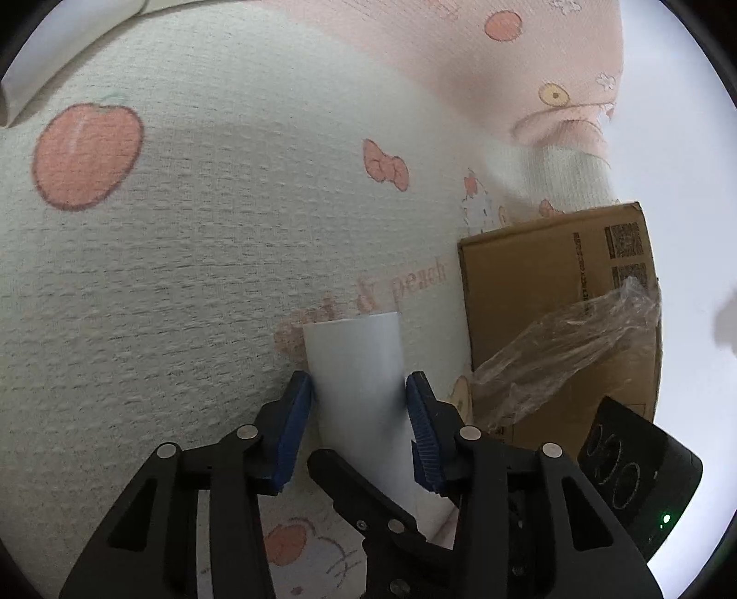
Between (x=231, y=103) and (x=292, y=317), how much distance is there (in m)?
0.117

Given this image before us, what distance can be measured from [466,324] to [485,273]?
0.054 meters

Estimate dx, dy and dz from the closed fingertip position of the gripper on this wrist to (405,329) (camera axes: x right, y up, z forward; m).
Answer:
(0.032, 0.020, 0.063)

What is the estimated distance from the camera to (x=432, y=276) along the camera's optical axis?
0.227m

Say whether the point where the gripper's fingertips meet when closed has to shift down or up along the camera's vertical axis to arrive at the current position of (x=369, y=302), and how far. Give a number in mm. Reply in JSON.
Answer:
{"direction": "up", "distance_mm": 37}

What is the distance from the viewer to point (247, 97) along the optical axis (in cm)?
11.3

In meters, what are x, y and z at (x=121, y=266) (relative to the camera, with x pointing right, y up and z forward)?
(-0.087, 0.015, 0.075)

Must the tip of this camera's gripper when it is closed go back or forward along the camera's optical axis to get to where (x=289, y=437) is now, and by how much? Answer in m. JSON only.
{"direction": "back", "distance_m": 0.047}

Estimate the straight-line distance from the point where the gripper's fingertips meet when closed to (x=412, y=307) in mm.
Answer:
88

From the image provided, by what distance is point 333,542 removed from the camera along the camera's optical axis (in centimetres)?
13.0

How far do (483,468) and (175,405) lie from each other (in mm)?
106

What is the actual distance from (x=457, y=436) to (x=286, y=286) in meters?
0.096

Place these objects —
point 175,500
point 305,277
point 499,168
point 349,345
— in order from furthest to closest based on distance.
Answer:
point 499,168, point 305,277, point 349,345, point 175,500

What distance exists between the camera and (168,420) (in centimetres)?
8.3

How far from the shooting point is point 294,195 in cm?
13.5

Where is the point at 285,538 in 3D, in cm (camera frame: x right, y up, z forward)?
(-3.9, -12.2, 10.8)

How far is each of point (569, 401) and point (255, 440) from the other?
252 mm

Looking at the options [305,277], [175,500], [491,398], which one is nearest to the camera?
[175,500]

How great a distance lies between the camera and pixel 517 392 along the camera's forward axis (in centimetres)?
22.7

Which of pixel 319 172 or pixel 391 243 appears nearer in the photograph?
pixel 319 172

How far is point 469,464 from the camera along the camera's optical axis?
0.224 feet

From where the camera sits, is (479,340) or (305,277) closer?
(305,277)

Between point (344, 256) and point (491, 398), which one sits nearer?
point (344, 256)

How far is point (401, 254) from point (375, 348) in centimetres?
10.4

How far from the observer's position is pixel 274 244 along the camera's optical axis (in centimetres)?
12.5

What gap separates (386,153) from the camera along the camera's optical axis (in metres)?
0.197

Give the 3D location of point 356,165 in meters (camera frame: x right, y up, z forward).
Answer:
(-0.002, 0.094, 0.171)
